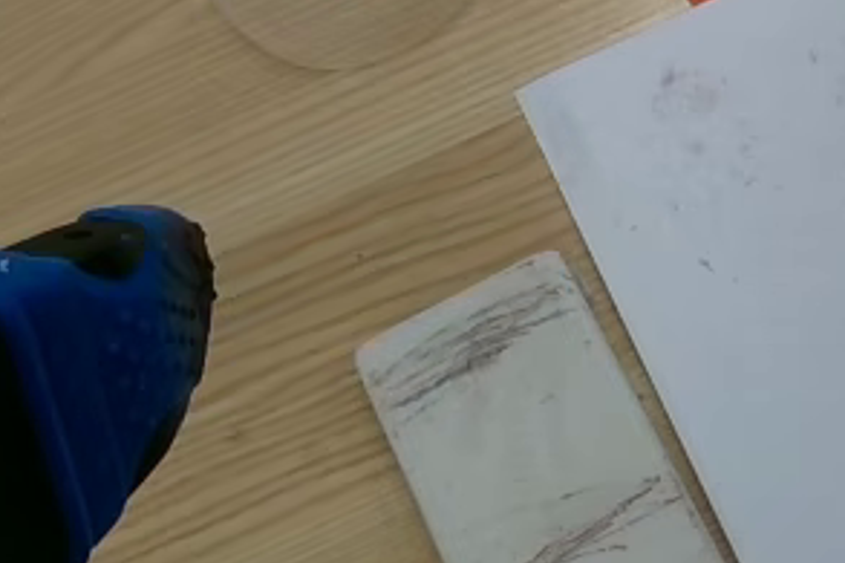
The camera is 0.29 metres above the table.
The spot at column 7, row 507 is 0.22 metres above the table.
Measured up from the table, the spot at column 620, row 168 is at 0.00 metres.
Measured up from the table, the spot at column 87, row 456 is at 0.21 metres.
